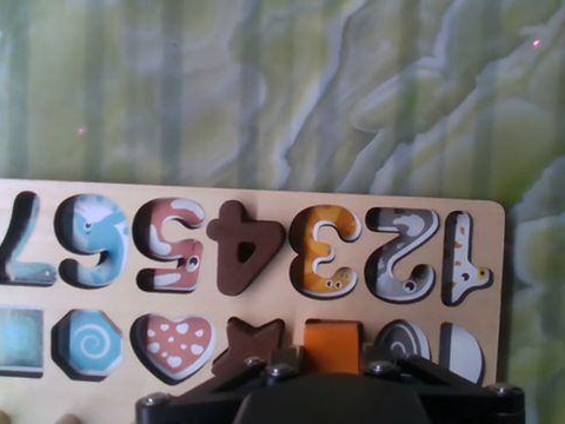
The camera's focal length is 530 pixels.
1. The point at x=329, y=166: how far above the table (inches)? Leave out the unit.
0.0
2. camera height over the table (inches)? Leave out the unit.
10.8
